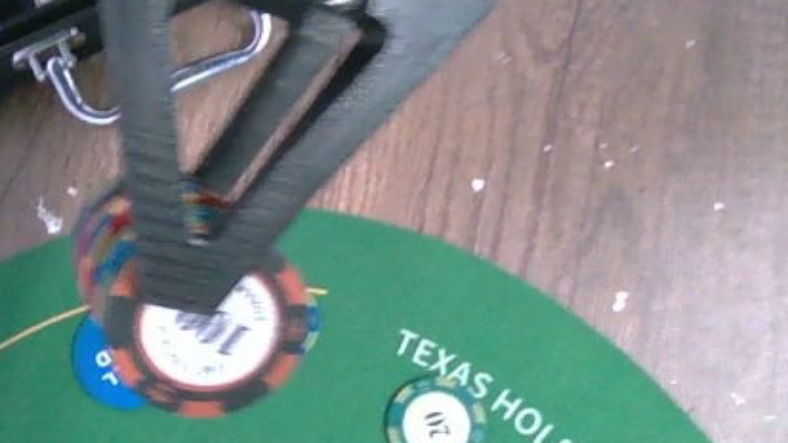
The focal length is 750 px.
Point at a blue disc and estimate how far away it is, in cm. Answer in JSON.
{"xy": [90, 354], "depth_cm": 32.8}
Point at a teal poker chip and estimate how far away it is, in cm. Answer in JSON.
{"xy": [434, 421], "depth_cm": 30.9}
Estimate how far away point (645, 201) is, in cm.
32.7
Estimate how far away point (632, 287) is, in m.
0.32
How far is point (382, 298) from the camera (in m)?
0.33
